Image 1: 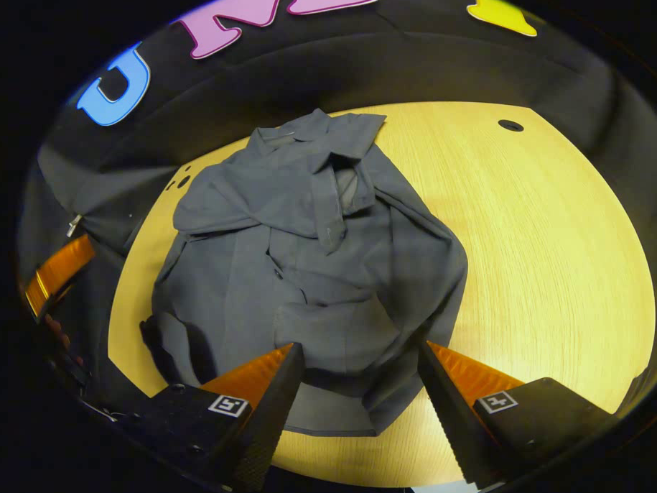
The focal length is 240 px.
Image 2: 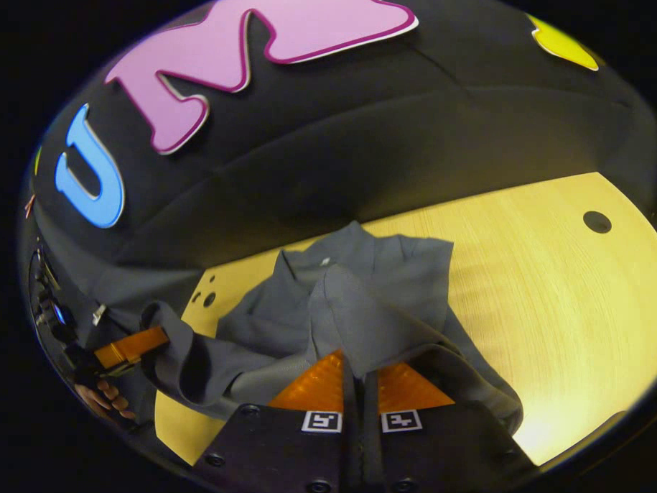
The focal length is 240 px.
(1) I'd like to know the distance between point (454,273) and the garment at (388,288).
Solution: 9.2 centimetres.
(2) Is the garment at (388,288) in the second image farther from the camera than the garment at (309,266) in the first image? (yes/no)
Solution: Yes.
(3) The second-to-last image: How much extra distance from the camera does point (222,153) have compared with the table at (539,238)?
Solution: 38.9 centimetres.
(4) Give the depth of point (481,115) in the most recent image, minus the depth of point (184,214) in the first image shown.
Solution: -16.5 centimetres.
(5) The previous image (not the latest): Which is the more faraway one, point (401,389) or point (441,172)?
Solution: Point (441,172).
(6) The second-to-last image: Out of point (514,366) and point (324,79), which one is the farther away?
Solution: Point (324,79).
